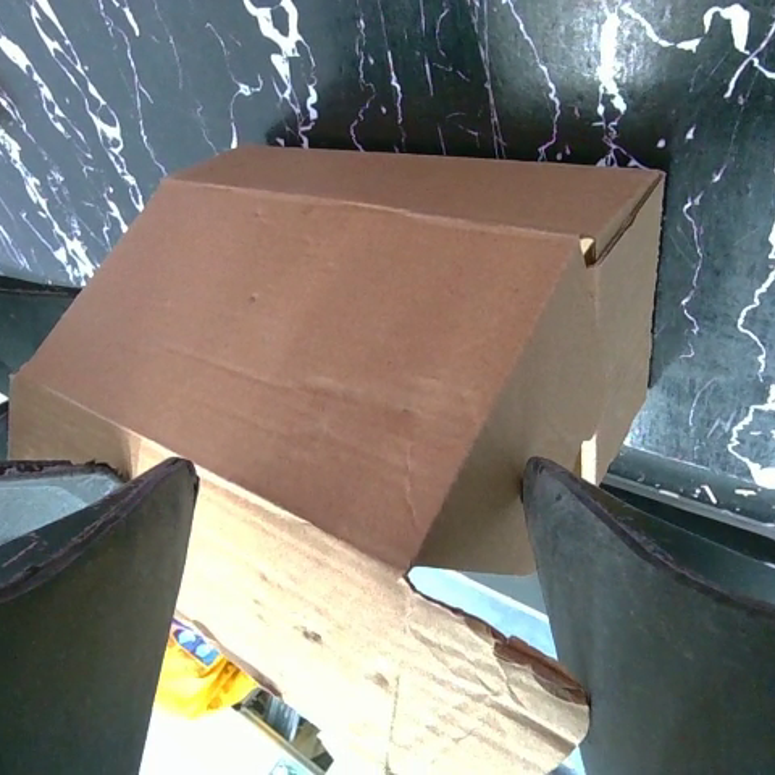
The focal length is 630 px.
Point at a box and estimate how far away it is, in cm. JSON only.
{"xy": [356, 331], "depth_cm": 16.6}
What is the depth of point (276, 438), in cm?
15.8
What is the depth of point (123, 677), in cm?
10.4
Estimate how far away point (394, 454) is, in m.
0.142
